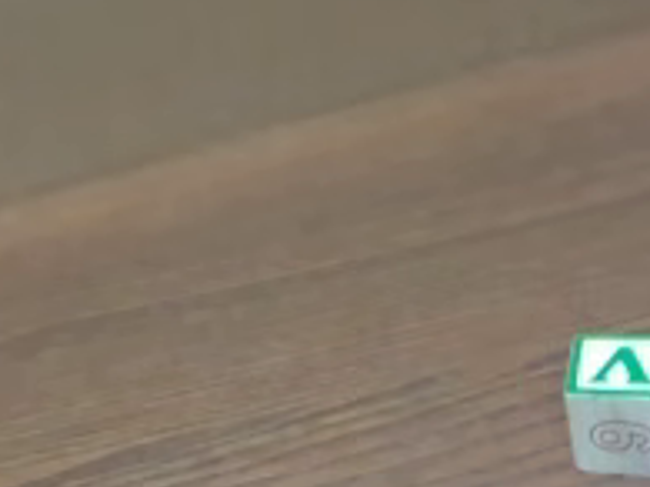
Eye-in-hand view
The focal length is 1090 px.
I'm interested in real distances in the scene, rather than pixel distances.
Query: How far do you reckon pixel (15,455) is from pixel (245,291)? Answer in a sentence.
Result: My estimate is 12.5 cm.
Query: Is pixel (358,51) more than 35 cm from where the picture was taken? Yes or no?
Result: Yes.
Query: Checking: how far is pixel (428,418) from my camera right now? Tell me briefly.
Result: Approximately 38.8 cm.
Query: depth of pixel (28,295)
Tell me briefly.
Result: Estimated at 51.7 cm.
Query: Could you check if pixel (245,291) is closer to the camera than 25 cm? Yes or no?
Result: No.
